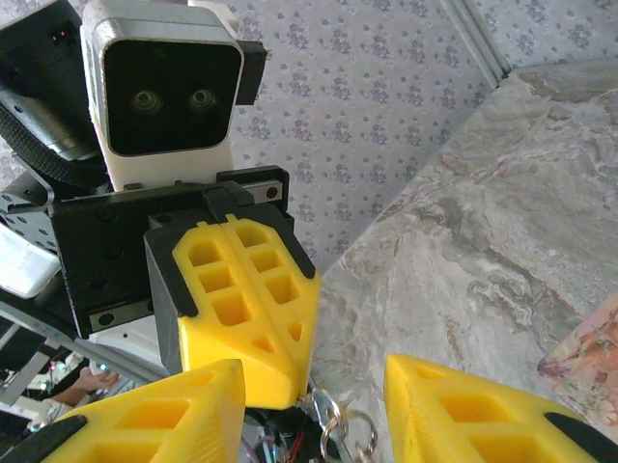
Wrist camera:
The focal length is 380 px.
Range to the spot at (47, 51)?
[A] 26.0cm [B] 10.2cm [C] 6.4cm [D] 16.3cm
D
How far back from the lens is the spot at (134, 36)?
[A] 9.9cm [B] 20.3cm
A
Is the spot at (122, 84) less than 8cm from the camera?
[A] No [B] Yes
A
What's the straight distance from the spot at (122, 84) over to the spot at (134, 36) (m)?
0.015m
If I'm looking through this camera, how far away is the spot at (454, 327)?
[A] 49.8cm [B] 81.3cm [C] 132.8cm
A
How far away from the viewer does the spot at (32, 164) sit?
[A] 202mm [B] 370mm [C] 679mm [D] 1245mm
A
